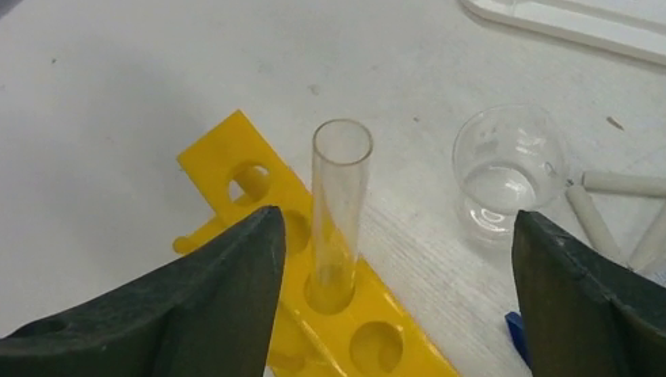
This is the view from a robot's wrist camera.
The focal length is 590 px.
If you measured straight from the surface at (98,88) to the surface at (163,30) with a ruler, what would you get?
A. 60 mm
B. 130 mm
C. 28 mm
A.
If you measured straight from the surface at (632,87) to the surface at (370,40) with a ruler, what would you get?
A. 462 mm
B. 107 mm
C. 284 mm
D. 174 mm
D.
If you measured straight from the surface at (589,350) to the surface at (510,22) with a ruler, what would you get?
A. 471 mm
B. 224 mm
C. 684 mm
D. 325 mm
D.
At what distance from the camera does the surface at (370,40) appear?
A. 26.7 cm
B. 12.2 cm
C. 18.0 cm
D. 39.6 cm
D.
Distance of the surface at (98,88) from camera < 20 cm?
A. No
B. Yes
A.
